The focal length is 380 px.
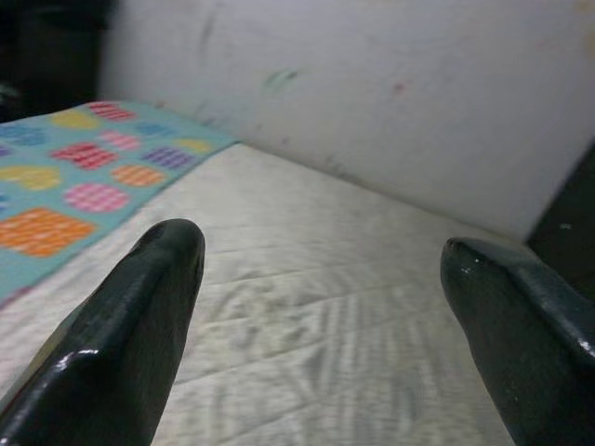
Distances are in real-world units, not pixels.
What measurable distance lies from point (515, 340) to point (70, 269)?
2.376 ft

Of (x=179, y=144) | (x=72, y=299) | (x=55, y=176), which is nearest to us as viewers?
(x=72, y=299)

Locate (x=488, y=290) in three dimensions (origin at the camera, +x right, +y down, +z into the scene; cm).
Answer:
(3.9, 1.4, 8.0)

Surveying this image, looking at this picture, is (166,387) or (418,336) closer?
(166,387)

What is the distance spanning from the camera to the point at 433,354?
747 millimetres

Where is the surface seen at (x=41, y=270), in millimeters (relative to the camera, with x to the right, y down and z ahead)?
(-432, 81, 623)

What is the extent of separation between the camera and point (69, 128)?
110.9 cm

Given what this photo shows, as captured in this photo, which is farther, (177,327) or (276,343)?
(276,343)

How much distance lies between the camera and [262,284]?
2.519 ft

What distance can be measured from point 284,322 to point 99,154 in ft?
2.380

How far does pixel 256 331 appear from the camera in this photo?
0.652 meters

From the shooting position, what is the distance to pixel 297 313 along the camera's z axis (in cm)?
72.6

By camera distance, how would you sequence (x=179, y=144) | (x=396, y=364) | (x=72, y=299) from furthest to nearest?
(x=179, y=144) > (x=396, y=364) > (x=72, y=299)

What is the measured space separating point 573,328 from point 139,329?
0.228ft

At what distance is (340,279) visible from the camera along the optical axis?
877mm

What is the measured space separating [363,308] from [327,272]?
0.126 meters

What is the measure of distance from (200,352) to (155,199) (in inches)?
19.15

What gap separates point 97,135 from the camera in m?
1.133

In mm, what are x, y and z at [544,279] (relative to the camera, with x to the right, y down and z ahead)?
(45, 11, 70)

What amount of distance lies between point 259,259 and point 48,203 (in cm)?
45.5

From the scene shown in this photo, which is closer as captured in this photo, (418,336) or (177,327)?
(177,327)

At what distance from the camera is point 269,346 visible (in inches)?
24.85

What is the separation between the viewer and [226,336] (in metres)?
0.622
